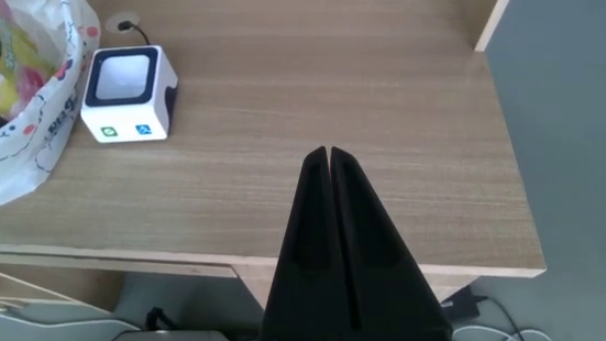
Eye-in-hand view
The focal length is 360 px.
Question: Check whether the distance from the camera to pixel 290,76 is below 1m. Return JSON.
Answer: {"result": true}

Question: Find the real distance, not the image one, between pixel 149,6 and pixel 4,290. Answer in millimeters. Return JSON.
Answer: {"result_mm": 858}

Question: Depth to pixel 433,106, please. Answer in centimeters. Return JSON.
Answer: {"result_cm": 48.9}

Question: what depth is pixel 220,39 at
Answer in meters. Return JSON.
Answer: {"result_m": 0.560}

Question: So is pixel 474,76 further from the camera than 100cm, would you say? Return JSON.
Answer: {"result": false}

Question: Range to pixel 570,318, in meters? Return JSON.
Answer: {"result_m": 1.019}

